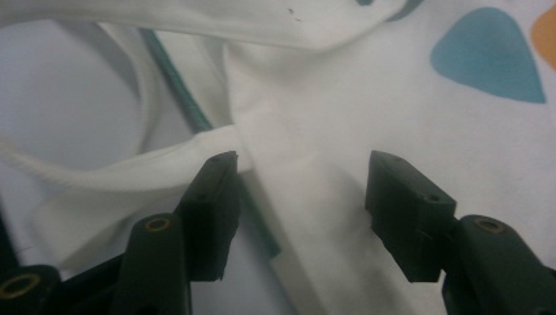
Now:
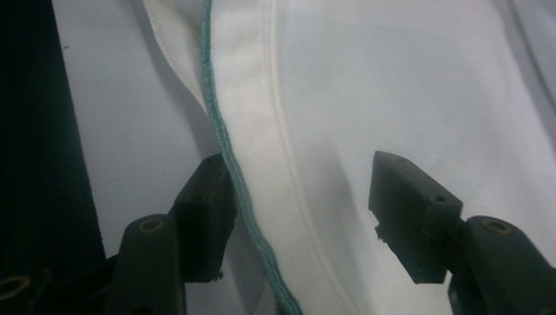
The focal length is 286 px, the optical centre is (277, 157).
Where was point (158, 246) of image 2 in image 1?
on the gripper
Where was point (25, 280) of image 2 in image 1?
on the gripper
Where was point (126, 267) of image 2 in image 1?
on the gripper
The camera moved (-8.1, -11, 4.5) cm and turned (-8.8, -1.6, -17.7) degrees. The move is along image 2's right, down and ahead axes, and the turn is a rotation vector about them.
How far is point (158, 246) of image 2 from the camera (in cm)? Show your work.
Match in image 1: it moves with the camera, so can't triangulate
Depth ≈ 6.0 cm
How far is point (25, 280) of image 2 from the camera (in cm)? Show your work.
Match in image 1: it moves with the camera, so can't triangulate
Depth ≈ 5.5 cm
